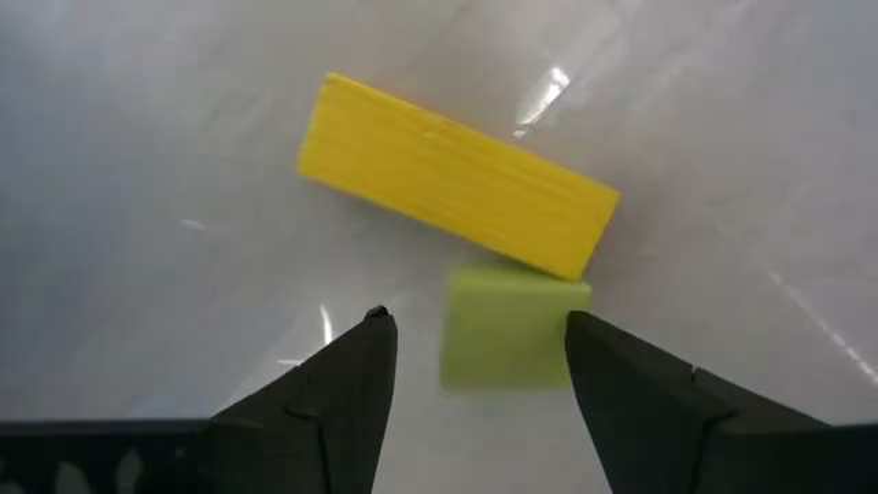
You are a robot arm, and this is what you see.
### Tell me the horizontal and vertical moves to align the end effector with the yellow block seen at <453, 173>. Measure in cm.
Left 0.8 cm, up 3.7 cm

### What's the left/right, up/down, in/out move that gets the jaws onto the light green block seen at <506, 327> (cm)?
Right 0.5 cm, up 0.2 cm, back 0.3 cm

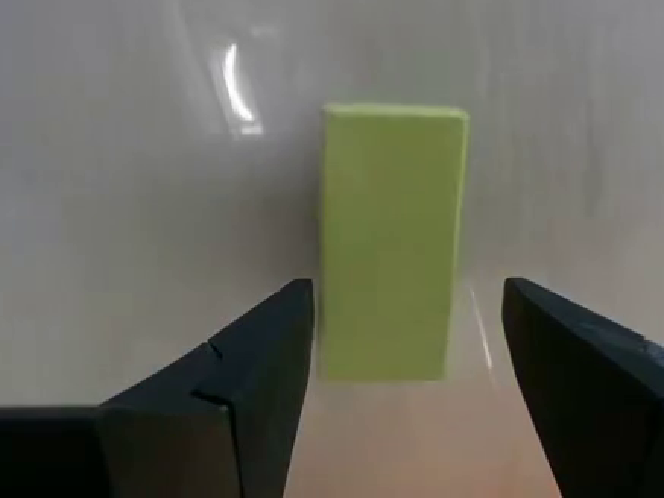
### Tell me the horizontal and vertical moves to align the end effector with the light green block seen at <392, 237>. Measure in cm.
Left 0.6 cm, up 1.4 cm

